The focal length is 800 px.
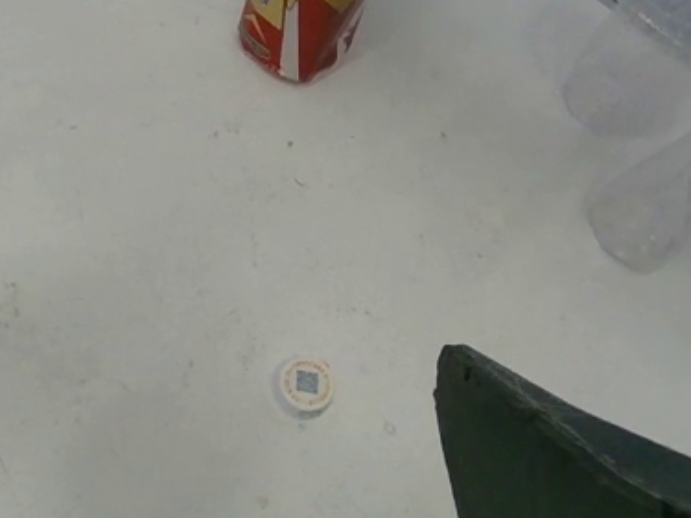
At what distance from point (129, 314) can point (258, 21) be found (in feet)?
0.684

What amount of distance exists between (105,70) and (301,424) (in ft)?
0.818

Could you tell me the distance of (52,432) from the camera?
0.362m

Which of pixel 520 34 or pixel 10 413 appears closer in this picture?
pixel 10 413

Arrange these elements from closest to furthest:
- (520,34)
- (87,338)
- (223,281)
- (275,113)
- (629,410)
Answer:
(87,338) → (223,281) → (629,410) → (275,113) → (520,34)

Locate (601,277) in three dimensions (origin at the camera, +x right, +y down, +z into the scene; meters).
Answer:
(0.154, 0.011, 0.516)

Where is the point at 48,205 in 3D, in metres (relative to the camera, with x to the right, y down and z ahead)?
(-0.164, -0.030, 0.422)

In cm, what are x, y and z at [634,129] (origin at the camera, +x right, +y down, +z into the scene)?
(19.6, -8.9, 58.6)

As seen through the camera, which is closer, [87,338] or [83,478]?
[83,478]

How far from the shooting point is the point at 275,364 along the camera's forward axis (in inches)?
16.42

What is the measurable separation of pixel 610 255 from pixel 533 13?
0.212 m

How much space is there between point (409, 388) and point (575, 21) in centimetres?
35.1

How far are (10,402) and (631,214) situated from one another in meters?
0.372

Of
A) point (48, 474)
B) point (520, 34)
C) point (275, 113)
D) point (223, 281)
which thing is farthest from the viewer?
point (520, 34)

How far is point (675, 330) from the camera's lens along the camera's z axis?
511mm

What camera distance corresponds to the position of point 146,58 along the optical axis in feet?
1.630

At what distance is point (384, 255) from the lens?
0.474 meters

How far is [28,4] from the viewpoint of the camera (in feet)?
1.609

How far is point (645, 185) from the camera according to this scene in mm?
496

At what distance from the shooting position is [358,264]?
18.31 inches

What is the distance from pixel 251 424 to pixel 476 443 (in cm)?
28.1

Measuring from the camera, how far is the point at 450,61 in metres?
0.577

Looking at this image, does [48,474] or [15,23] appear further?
[15,23]
